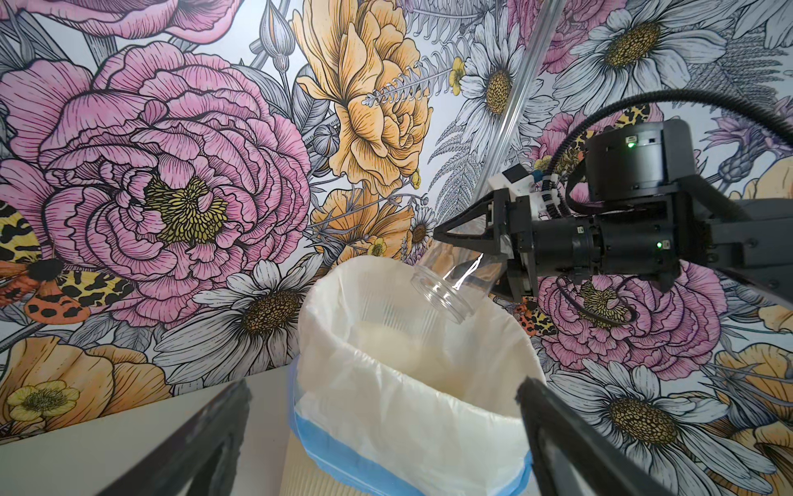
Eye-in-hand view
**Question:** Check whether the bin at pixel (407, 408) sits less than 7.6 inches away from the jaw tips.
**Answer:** yes

